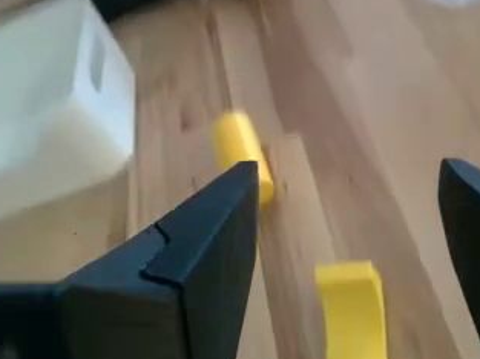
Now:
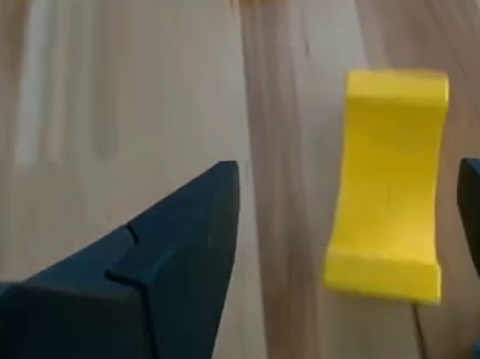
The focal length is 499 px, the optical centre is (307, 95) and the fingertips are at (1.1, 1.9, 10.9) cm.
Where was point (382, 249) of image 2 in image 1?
out of view
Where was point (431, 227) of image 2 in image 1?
out of view
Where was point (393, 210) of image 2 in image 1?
[361, 351]
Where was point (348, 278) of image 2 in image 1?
out of view
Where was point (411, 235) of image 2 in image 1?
out of view
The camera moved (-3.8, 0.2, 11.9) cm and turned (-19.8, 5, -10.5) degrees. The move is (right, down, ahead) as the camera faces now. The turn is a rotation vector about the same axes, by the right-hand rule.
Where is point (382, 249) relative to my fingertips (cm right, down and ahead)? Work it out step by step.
Match in image 1: out of view, so can't triangulate
Depth by eye ≈ 13.3 cm
Right of the camera = (x - centre x) * depth / focal length = (382 - 307) * 13.3 / 499 = 2.0 cm
Down from the camera = (y - centre y) * depth / focal length = (249 - 95) * 13.3 / 499 = 4.1 cm
From the fingertips = (right, down, depth) - fingertips = (2.0, 4.1, 13.3) - (1.1, 1.9, 10.9) = (0.9, 2.2, 2.4) cm
If I closed now, would that point be between the fingertips? no
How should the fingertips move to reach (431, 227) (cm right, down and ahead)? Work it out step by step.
Match in image 1: out of view, so can't triangulate
Depth by eye ≈ 13.7 cm
Right of the camera = (x - centre x) * depth / focal length = (431 - 307) * 13.7 / 499 = 3.4 cm
Down from the camera = (y - centre y) * depth / focal length = (227 - 95) * 13.7 / 499 = 3.6 cm
From the fingertips = (right, down, depth) - fingertips = (3.4, 3.6, 13.7) - (1.1, 1.9, 10.9) = (2.3, 1.7, 2.8) cm
If I closed now, would that point be between the fingertips? no
